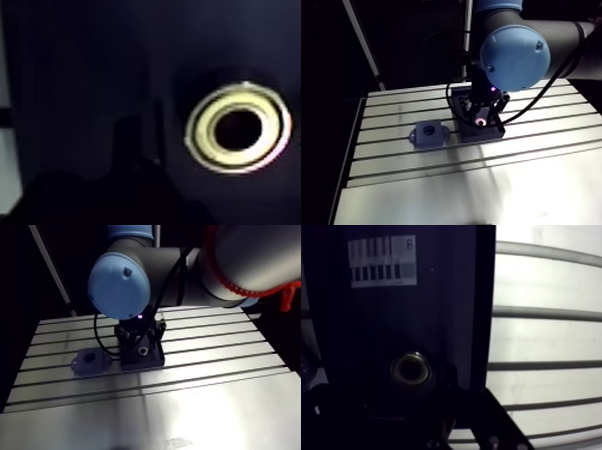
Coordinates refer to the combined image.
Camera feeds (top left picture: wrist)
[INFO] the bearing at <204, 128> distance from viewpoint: 6.9 in.
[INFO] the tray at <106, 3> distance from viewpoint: 6.6 in.
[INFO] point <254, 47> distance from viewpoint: 6.9 in.
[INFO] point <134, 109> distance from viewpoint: 7.3 in.
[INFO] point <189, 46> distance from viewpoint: 6.9 in.
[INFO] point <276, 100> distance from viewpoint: 6.9 in.
